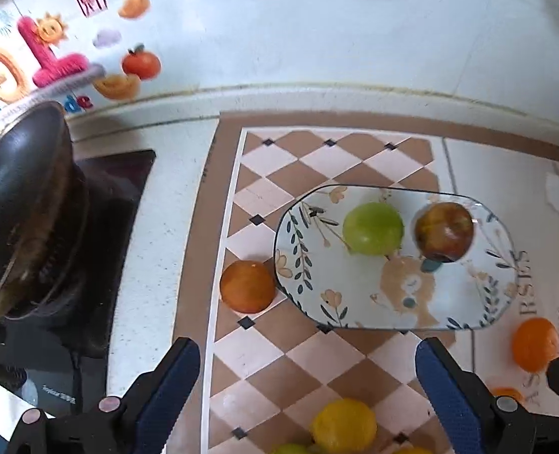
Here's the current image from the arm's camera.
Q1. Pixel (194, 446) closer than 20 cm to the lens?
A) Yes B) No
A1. B

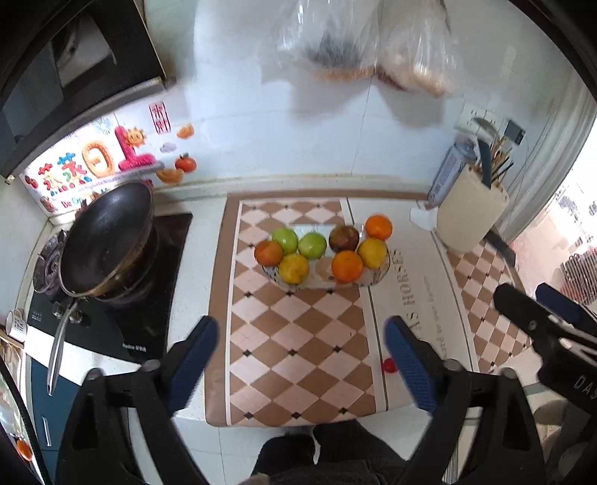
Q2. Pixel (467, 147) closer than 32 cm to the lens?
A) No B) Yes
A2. A

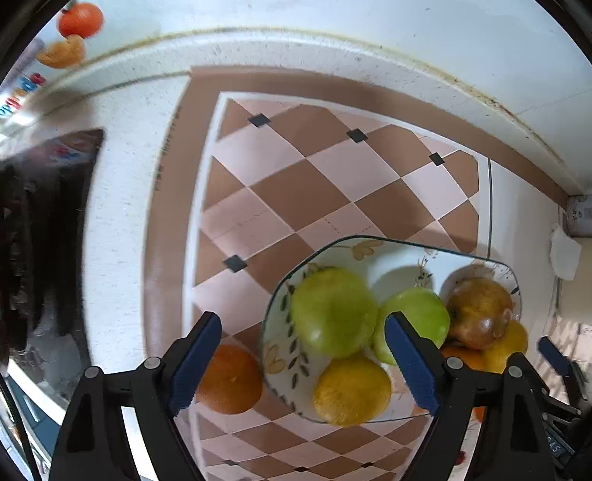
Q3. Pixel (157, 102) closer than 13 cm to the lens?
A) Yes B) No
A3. B

